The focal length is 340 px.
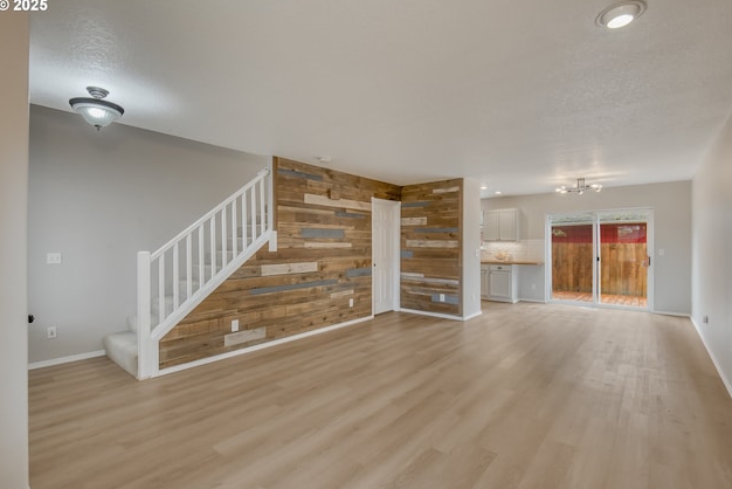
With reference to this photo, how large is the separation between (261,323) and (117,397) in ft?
5.41

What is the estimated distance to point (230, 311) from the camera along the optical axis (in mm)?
4064

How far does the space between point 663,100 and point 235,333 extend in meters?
4.69

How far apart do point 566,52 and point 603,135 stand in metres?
1.99

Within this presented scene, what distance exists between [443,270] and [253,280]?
3.33 meters

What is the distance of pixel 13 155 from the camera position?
1.51m

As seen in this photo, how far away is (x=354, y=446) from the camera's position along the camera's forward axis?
2.24 meters

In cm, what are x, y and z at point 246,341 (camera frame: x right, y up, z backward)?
(-147, -118, -420)

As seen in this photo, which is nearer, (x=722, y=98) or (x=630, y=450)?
(x=630, y=450)

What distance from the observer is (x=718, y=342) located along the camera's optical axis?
3.52 m

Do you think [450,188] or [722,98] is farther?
[450,188]

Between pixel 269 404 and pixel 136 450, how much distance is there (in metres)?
0.92

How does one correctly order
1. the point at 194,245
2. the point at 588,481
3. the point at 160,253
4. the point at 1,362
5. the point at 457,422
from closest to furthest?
the point at 1,362
the point at 588,481
the point at 457,422
the point at 160,253
the point at 194,245

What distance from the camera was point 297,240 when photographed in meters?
4.81

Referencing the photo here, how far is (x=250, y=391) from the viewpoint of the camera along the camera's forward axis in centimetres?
308

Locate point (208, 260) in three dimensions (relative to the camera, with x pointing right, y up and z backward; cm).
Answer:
(-218, -22, -476)

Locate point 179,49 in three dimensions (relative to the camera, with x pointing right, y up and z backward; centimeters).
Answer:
(-112, 116, -206)

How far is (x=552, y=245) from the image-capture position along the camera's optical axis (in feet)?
25.4

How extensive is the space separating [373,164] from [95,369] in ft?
13.3

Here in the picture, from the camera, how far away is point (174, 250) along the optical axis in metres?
3.60

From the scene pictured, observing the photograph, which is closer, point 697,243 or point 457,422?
point 457,422

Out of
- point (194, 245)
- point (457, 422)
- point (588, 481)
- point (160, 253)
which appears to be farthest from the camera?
point (194, 245)

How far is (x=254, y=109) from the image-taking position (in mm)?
3009
